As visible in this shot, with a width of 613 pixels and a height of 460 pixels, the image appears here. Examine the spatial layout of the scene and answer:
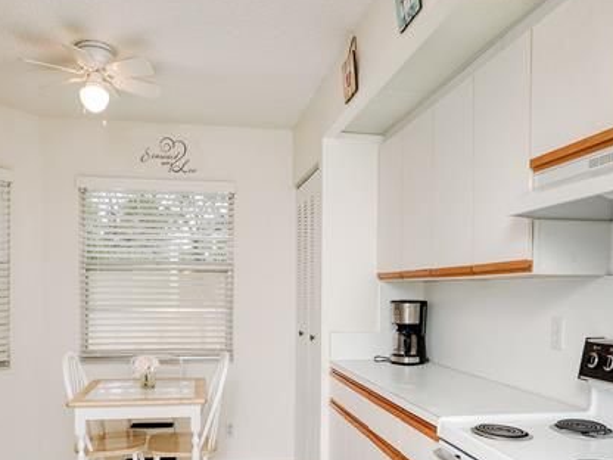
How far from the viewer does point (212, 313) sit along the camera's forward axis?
3.90 meters

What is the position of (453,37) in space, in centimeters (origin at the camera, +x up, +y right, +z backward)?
(71, 55, -210)

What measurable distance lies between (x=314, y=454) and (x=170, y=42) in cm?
255

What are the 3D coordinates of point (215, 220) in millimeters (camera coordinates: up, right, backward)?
(54, -720, -3998)

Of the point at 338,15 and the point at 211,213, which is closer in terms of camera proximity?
the point at 338,15

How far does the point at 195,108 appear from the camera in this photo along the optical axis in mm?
3718

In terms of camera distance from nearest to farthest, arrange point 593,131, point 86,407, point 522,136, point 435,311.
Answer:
point 593,131 < point 522,136 < point 86,407 < point 435,311

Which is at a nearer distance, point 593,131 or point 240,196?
point 593,131

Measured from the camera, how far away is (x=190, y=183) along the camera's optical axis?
13.1 feet

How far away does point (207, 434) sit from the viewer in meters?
2.79

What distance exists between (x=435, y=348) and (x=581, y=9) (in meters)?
1.87

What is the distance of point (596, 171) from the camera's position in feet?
4.58

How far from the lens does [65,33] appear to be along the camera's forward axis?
268cm

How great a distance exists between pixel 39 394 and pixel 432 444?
10.2 feet

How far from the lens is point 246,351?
3915 mm

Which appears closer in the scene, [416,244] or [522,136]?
[522,136]

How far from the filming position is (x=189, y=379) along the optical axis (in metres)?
3.39

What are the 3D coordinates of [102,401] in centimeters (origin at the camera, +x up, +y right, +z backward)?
(-90, -107, -250)

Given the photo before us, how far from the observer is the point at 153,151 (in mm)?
3979

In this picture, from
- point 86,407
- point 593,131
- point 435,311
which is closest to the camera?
point 593,131

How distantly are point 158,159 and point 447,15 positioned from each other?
2.64 meters

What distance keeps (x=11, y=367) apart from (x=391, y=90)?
308cm

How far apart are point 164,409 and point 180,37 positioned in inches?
76.5
